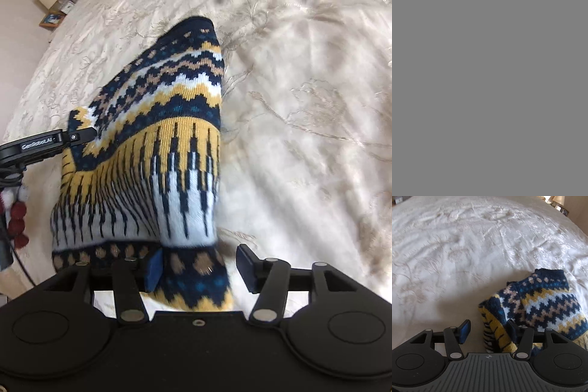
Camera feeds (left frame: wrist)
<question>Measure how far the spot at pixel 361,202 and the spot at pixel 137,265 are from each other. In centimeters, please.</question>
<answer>The distance is about 14.3 centimeters.</answer>
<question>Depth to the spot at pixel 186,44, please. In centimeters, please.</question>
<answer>Somewhere near 18.5 centimeters.</answer>
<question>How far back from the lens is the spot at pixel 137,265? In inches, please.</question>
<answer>That's 3.6 inches.</answer>
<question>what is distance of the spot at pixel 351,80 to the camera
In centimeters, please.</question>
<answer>Around 13.2 centimeters.</answer>
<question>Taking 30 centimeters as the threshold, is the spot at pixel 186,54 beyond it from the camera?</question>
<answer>no</answer>
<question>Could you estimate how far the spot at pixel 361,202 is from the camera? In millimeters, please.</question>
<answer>Depth: 121 millimeters.</answer>
